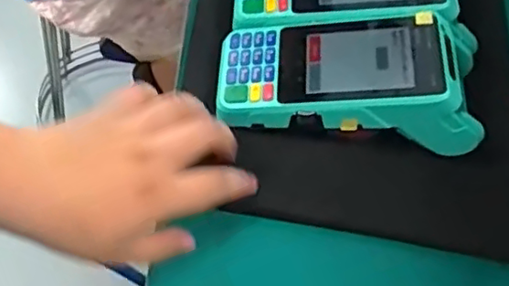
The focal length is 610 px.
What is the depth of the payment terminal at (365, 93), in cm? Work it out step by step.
Edge pixels: (216, 99), (484, 128)
Physical span ≈ 17.7 cm
Span in the image = √((484 - 216)² + (128 - 99)²) = 270 px
Depth = focal length × physical span / span in the image = 610 × 17.7 / 270 = 40.0 cm
